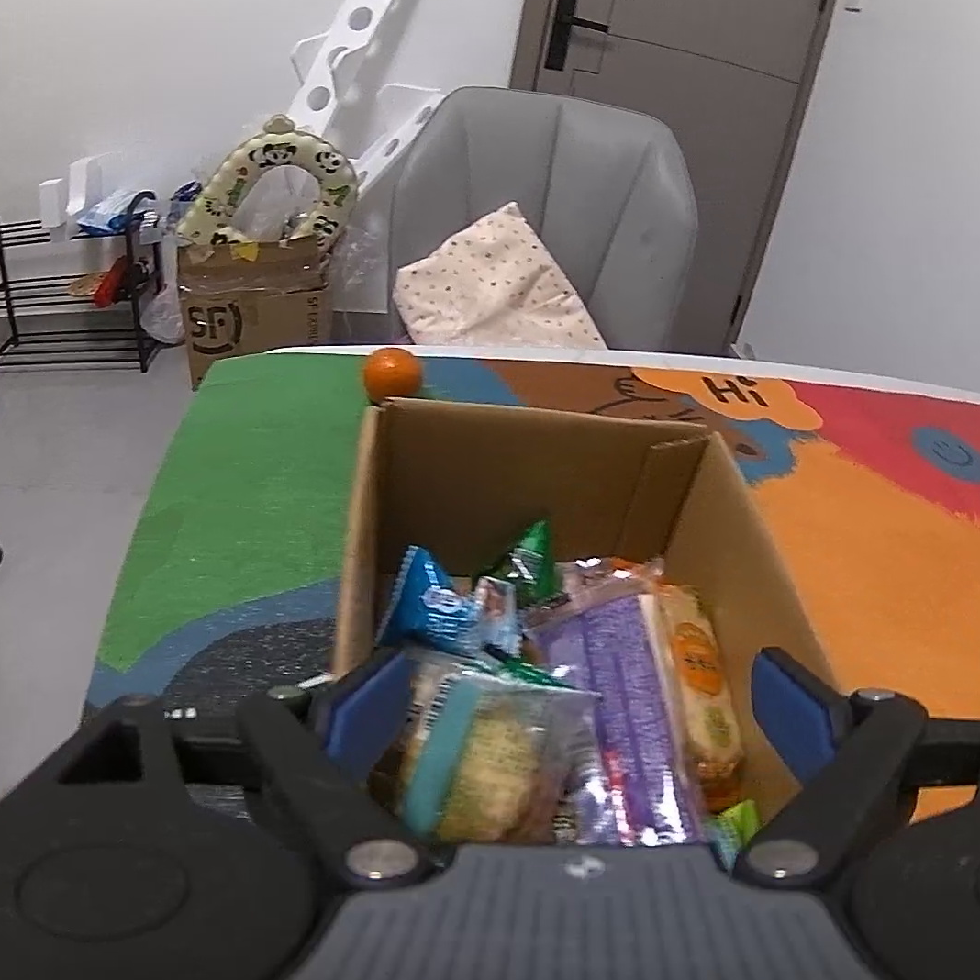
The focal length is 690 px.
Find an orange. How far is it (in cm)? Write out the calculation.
Position in the image: (390, 373)
Edges: (362, 380), (422, 367)
Size in pixels = sqrt((422 - 362)**2 + (380 - 367)**2) = 61 px
True size ~ 4.3 cm
Depth = focal length * true size / size in pixels = 690 * 4.3 / 61 = 48.6 cm
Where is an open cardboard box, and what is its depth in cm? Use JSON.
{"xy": [538, 472], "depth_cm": 31.3}
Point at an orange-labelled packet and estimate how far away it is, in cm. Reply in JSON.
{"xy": [698, 664], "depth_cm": 26.6}
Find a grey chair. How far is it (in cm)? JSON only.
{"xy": [551, 206], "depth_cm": 103.7}
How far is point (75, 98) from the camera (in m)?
1.269
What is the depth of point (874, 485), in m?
0.508
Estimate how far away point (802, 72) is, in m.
1.700
